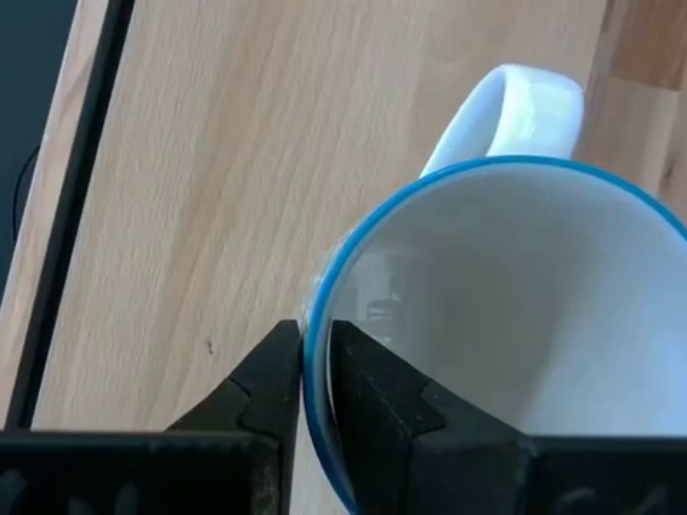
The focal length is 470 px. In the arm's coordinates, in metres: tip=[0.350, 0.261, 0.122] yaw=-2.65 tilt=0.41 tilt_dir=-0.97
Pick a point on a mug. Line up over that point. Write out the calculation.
Mug: at (597, 342)
Going straight down, the gripper lands at: (313, 318)
Gap right in the image ~ 0.068 m
Gap up in the image ~ -0.001 m
Image right, in the arm's axes = (cos(yaw), sin(yaw)) = (cos(-2.65), sin(-2.65)) = (-0.882, -0.472)
Image up, in the arm's axes = (-sin(yaw), cos(yaw)) = (0.472, -0.882)
Move = gap right * image right + gap up * image up = 0.068 * (-0.882, -0.472) + (-0.001) * (0.472, -0.882) = (-0.060, -0.031) m
Target = tip + move = (0.350, 0.261) + (-0.060, -0.031) = (0.290, 0.230) m
Distance to move = sqrt((-0.060)**2 + (-0.031)**2) = 0.068 m
Already lined up (within 0.02 m)? 0.068 >= 0.02, so no
